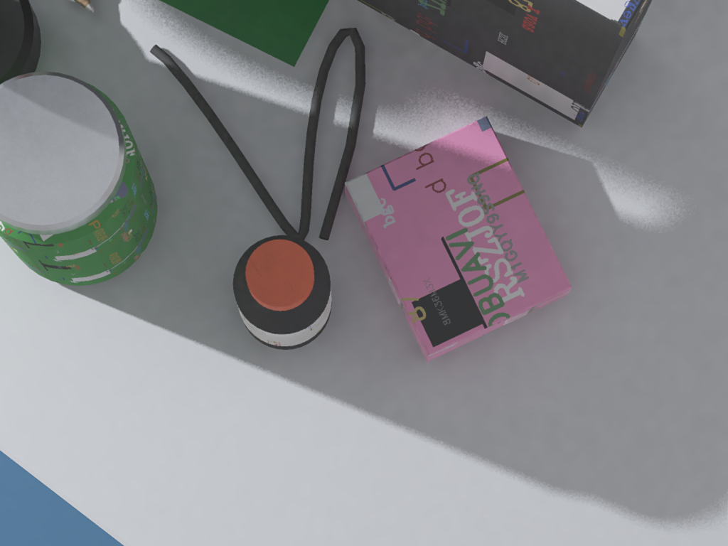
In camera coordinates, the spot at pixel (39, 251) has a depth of 105.6 centimeters.
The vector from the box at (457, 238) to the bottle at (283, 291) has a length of 11.3 centimeters.
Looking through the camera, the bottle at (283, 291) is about 106.1 centimeters away.
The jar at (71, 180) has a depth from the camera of 101.8 centimeters.
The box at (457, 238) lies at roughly 113.8 centimeters from the camera.
